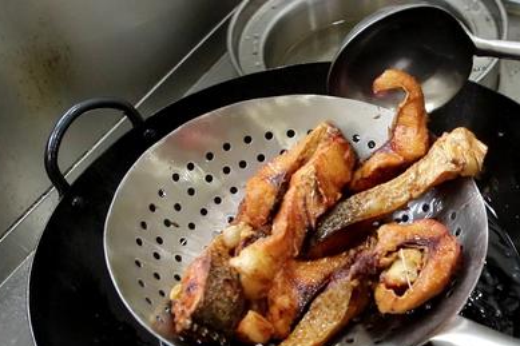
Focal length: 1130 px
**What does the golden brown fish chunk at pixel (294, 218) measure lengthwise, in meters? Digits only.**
0.145

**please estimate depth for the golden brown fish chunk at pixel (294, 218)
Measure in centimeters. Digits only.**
77.0

